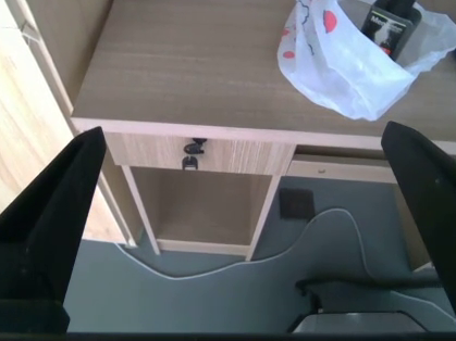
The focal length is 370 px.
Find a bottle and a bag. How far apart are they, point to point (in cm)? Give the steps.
Bottle: pixel (391, 22), depth ≈ 46.4 cm
Bag: pixel (337, 68), depth ≈ 45.0 cm
Gap in the image plane ≈ 9.7 cm
Depth gap = 46.4 - 45.0 = 1.4 cm
Distance = √(gap in the image plane² + depth gap²) = √(9.7² + 1.4²) = 9.8 cm
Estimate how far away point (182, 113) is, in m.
0.481
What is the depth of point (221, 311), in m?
0.991
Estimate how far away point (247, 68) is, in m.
0.531
